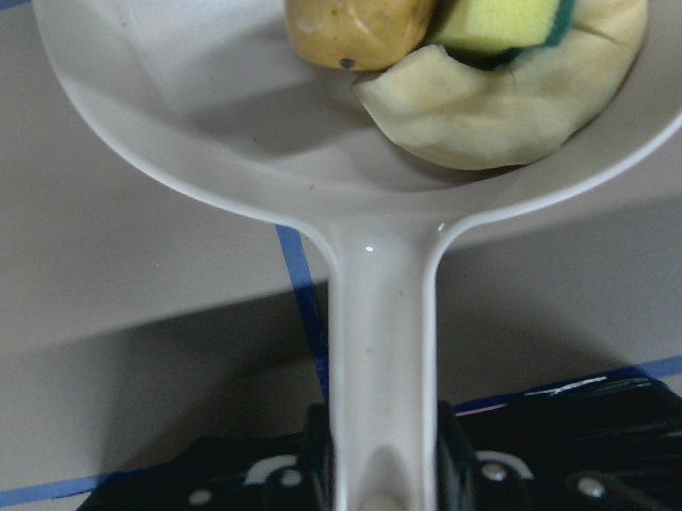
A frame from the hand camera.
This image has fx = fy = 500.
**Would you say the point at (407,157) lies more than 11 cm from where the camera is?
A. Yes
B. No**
A

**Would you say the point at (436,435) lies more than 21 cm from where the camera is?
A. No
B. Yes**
A

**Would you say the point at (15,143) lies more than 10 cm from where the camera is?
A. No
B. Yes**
B

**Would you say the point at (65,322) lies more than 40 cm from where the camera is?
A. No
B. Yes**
A

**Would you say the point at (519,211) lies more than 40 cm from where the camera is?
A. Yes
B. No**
B

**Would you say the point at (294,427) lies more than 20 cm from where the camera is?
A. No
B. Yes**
B

